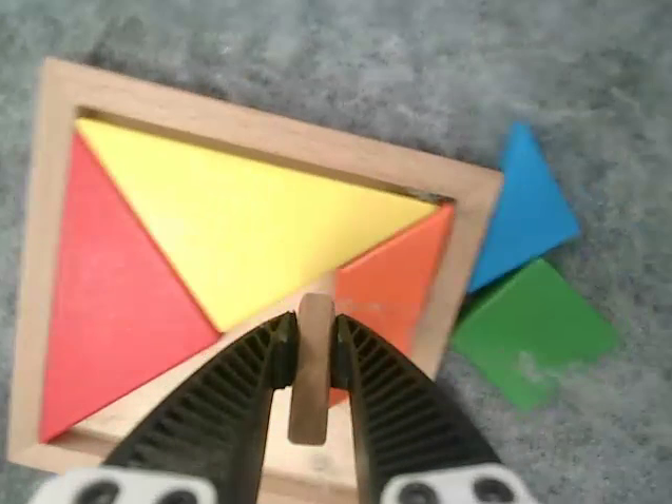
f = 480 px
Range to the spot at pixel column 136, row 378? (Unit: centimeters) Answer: 14.7 cm.
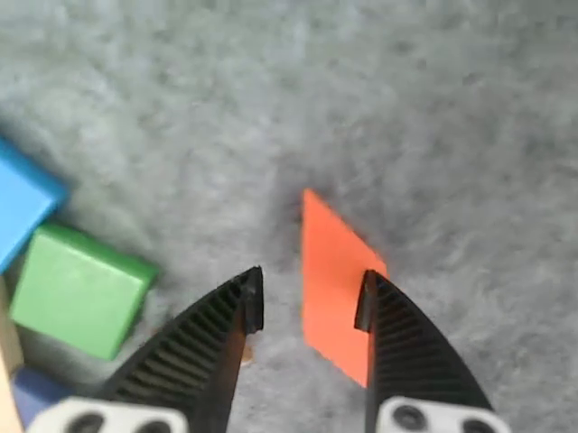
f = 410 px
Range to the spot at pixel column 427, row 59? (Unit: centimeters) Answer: 11.4 cm.
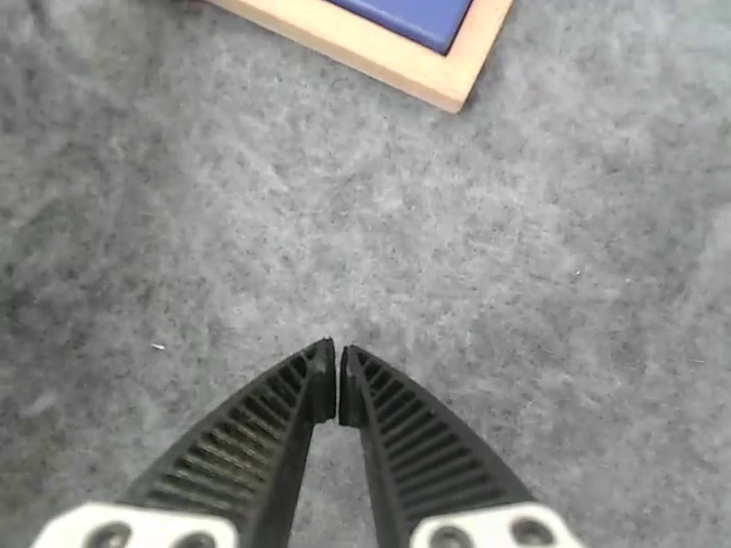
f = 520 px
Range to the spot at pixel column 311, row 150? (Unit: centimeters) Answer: 14.5 cm.
